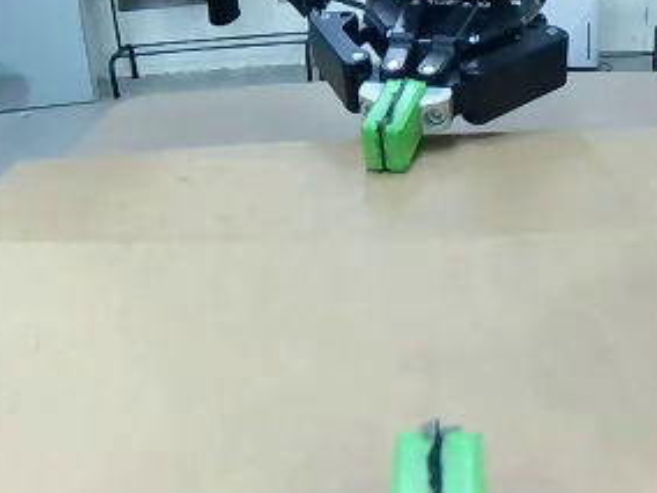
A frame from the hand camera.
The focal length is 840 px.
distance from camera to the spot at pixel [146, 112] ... 0.78 metres
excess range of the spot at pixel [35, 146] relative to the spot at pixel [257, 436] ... 3.03 metres
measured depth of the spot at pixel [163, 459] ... 0.19 metres
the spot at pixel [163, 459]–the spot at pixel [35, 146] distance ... 3.27 metres
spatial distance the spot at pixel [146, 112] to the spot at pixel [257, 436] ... 0.63 metres
